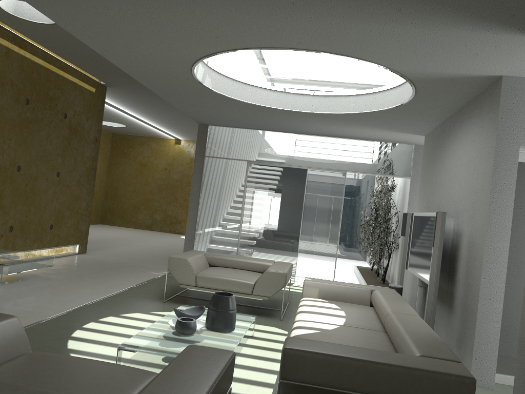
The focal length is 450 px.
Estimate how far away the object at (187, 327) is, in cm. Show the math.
Opposite edges: (175, 326), (196, 326)
Real size: about 17.8 cm
Apparent size = 196 - 175 = 21 px
Depth = focal length * real size / apparent size = 450 * 17.8 / 21 = 381.4 cm
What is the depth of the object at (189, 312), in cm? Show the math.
Opposite edges: (175, 313), (205, 310)
Real size: about 27.9 cm
Apparent size = sqrt((205 - 175)^2 + (313 - 310)^2) = 30 px
Depth = focal length * real size / apparent size = 450 * 27.9 / 30 = 418.5 cm
